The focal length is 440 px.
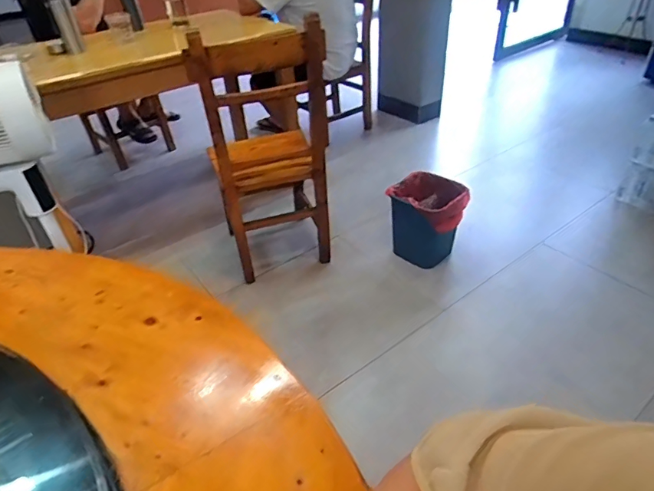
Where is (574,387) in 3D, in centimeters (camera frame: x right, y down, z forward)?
(78.9, 45.3, 140.6)

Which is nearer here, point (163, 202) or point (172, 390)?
point (172, 390)

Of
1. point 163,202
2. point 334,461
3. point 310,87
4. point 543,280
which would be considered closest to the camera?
point 334,461

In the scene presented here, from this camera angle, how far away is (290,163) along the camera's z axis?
149.8 cm

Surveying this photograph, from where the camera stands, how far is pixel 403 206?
156.7cm

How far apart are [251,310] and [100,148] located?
1.557 m

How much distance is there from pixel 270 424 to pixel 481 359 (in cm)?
120.0

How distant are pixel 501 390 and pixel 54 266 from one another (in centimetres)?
133.2

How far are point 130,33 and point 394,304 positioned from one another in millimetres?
1434

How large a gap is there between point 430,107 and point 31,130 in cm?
214.5

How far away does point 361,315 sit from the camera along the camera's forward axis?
5.361ft

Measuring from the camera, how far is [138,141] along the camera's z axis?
7.733 ft

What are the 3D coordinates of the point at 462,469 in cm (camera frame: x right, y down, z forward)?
(9.8, 16.3, 32.0)

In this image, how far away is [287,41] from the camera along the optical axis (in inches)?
46.83

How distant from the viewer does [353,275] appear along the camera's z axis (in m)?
1.705

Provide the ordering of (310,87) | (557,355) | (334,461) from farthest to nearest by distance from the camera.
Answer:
(557,355) → (310,87) → (334,461)

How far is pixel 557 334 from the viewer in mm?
1504

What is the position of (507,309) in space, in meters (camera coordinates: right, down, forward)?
(0.650, 0.230, 1.585)

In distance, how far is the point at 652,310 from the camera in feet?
4.851

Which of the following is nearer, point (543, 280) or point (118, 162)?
point (543, 280)

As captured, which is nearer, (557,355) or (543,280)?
(557,355)

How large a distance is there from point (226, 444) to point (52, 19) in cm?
176.0

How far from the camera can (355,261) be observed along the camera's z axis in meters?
1.722
